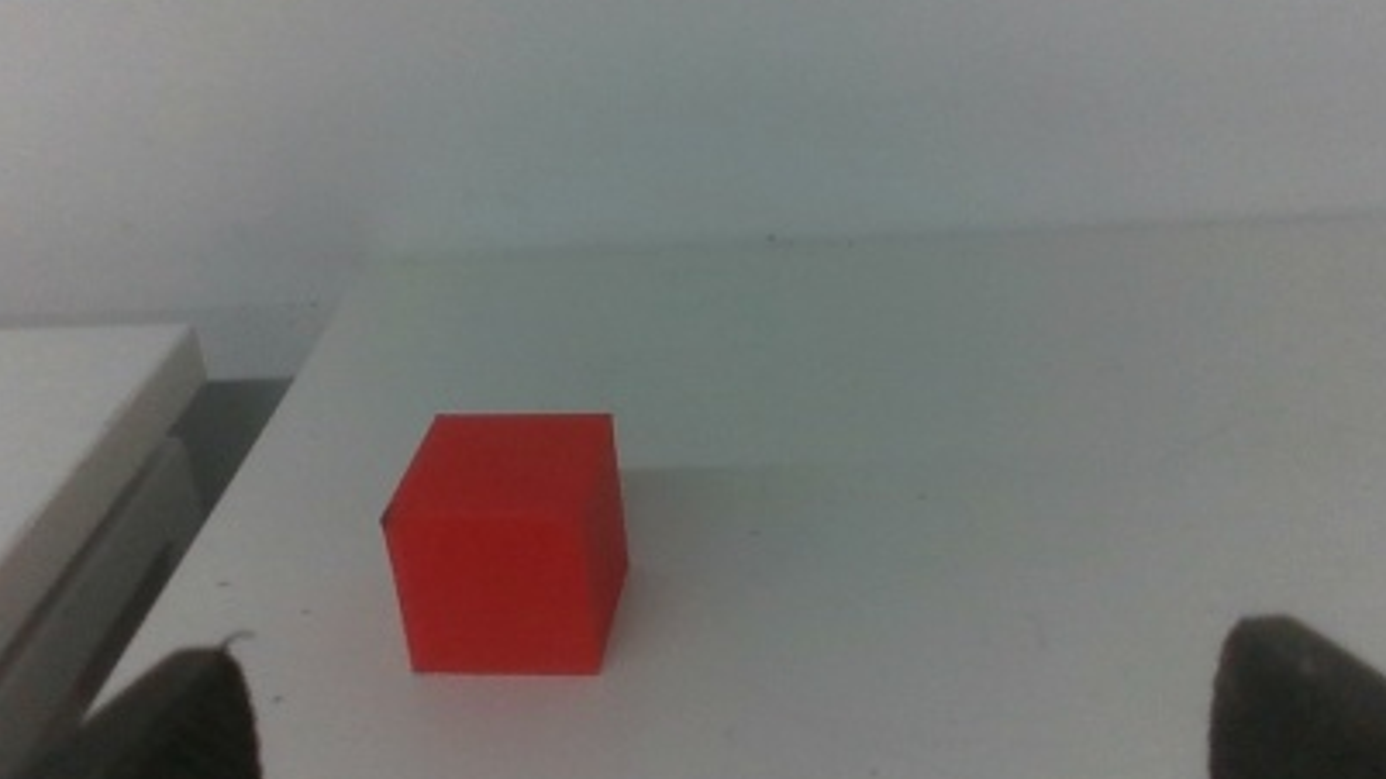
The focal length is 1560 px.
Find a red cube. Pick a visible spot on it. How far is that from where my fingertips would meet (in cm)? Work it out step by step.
Where the fingertips would meet: at (733, 755), depth ≈ 11.9 cm
Red cube: at (501, 518), depth ≈ 39.3 cm
Ahead = object depth - fingertip depth = 39.3 - 11.9 = 27.4 cm
Right of the fingertips ≈ -4.9 cm
Down from the fingertips ≈ 1.2 cm
Total distance = √(ahead² + right² + down²) = √(27.4² + (-4.9)² + 1.2²) = 27.9 cm
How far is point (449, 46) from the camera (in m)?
0.632
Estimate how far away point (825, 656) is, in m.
0.415
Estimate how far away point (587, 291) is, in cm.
63.7
